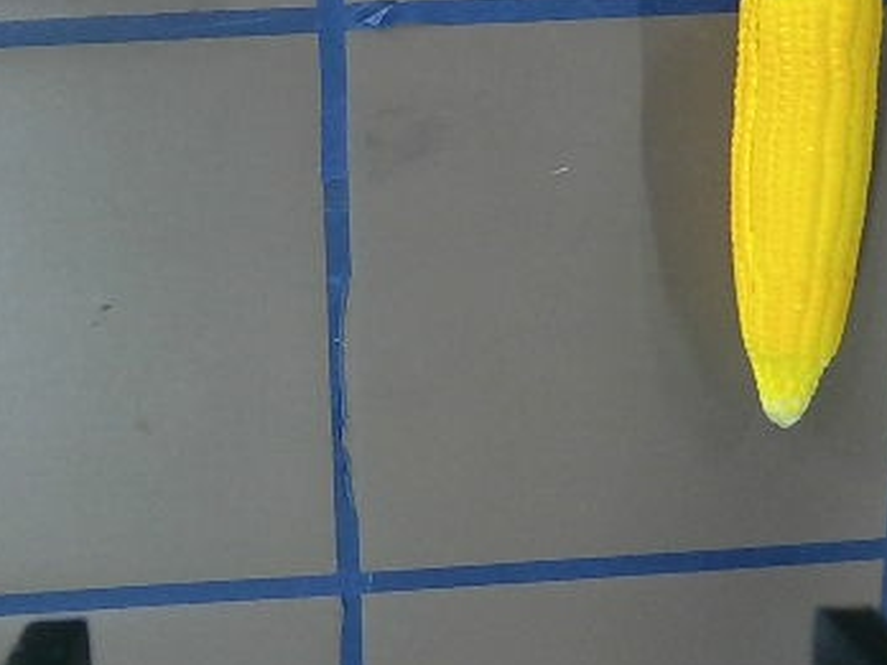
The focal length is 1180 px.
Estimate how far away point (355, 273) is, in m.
0.472
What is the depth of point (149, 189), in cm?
45.9
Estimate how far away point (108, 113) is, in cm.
45.1
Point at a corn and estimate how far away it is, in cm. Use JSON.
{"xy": [814, 6], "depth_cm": 40.8}
